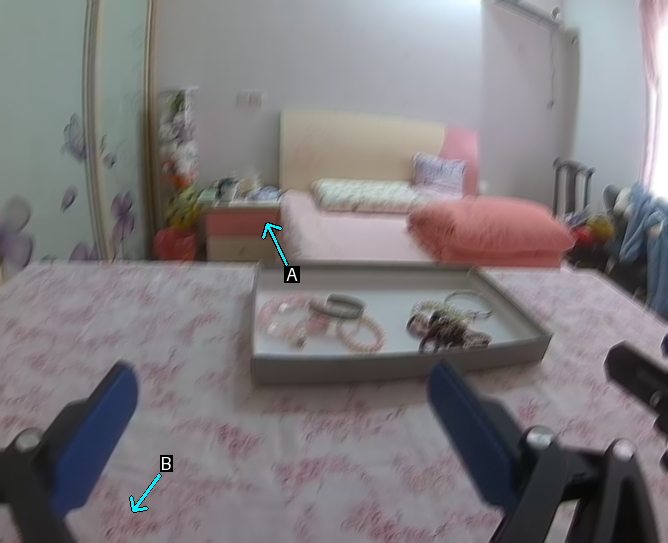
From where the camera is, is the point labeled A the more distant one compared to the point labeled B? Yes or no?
yes

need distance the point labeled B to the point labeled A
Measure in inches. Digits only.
77.2

